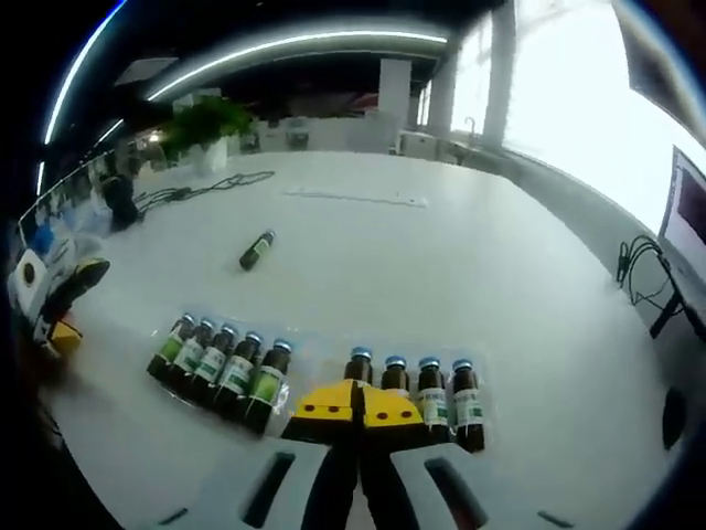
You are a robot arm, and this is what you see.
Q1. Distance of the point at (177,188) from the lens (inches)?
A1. 22.0 inches, roughly.

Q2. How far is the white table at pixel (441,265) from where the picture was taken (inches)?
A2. 10.8 inches or so.

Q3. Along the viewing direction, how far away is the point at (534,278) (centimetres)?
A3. About 26.3 centimetres.

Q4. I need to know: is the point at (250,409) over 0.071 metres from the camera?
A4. yep

